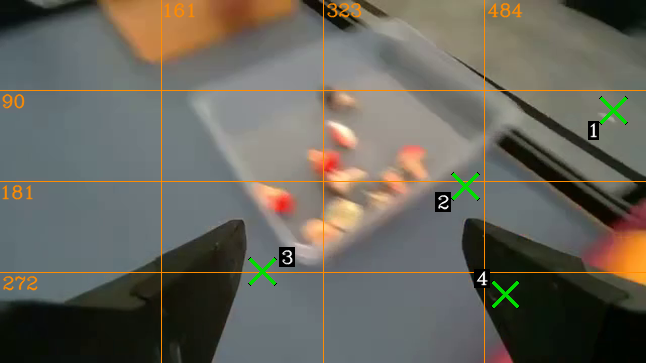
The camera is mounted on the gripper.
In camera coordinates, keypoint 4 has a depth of 87 millimetres.
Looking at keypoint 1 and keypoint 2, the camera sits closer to keypoint 2.
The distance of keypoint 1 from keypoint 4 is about 2082 millimetres.
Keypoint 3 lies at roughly 282 millimetres from the camera.
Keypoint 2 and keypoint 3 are 221 millimetres apart.
